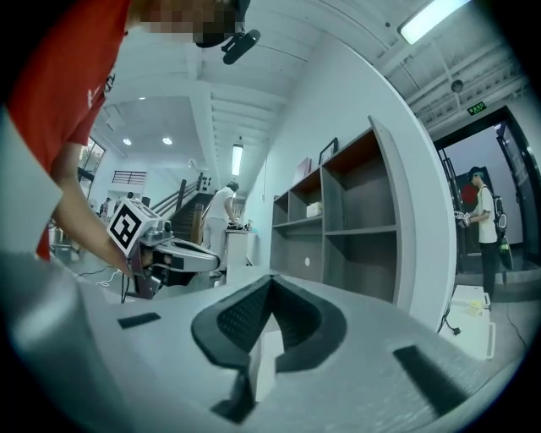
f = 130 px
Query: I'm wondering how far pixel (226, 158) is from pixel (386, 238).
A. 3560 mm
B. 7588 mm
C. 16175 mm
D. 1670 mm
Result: A
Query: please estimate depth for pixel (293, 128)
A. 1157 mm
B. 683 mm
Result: A
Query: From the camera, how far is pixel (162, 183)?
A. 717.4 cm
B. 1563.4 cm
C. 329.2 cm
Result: C
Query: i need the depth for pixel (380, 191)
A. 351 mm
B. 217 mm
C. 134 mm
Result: A
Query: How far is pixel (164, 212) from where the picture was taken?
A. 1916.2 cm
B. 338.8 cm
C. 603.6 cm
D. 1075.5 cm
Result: B
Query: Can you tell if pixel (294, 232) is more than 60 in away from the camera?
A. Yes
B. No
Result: B
